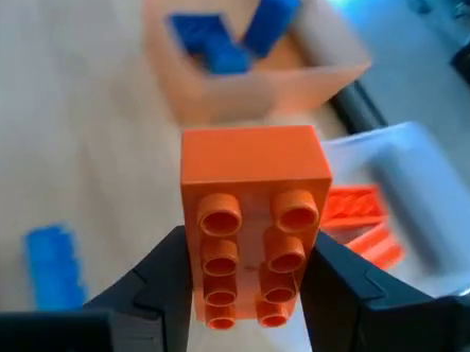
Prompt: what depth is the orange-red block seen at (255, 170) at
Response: Approx. 7.1 centimeters.

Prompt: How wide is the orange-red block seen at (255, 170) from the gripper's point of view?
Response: Approx. 2.9 centimeters.

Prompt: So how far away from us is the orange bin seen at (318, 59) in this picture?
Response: Approx. 36.5 centimeters.

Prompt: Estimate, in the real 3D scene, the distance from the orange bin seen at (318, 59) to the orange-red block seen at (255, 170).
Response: Approx. 33.9 centimeters.

